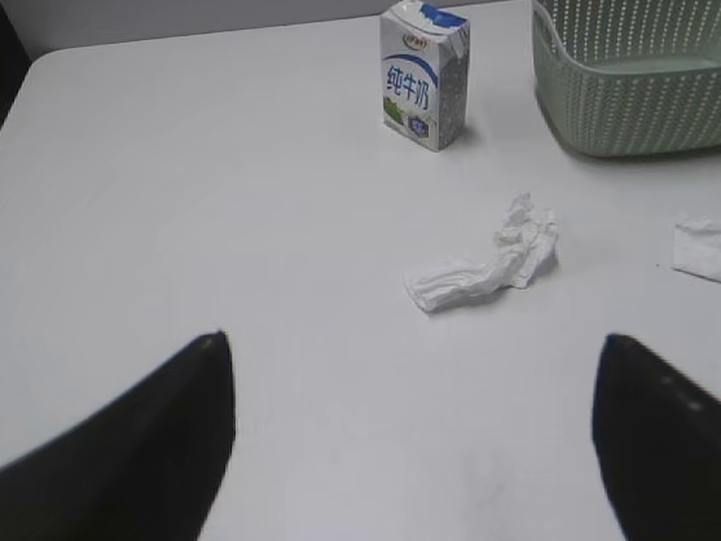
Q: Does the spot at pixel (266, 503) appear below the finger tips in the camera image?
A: Yes
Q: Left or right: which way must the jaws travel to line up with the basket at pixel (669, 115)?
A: Right
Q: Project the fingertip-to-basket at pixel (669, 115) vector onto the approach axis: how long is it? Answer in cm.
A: 36 centimetres
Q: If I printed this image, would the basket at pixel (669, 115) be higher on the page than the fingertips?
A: Yes
